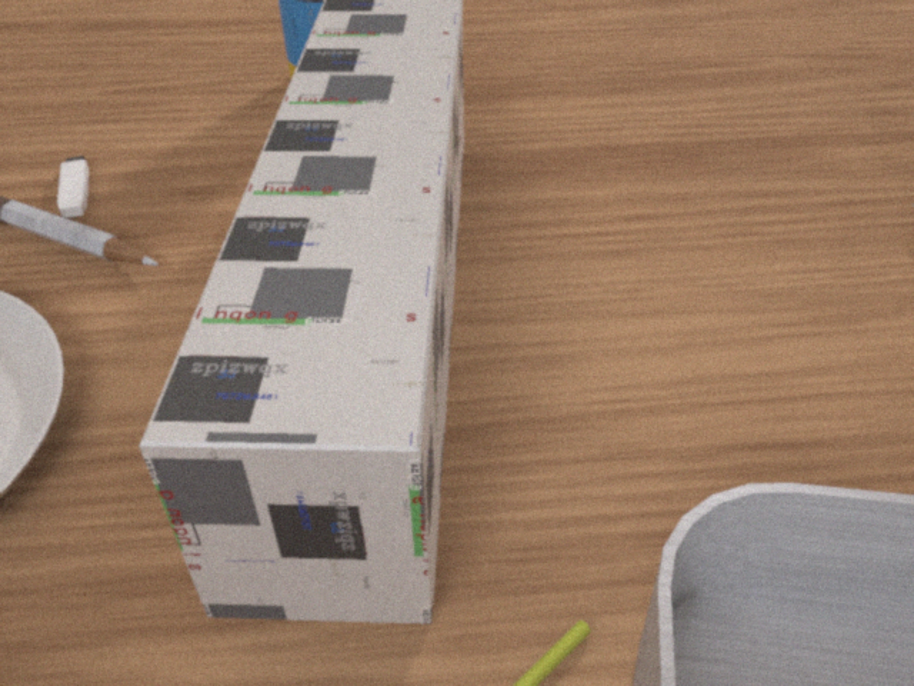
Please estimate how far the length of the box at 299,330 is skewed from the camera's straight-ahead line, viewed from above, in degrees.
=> 3
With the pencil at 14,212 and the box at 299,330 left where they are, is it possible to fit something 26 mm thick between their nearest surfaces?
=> yes
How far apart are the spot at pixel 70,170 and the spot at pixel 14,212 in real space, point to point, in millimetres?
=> 39
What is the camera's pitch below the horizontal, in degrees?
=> 42
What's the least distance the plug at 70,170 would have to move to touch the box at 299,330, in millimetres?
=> 100
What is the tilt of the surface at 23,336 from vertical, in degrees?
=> 64
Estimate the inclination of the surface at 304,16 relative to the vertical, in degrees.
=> 0
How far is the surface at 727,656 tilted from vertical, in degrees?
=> 90
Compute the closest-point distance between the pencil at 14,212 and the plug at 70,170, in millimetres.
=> 6
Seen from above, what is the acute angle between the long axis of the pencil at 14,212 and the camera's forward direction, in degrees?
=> 61
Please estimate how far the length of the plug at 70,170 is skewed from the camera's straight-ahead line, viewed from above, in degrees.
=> 16
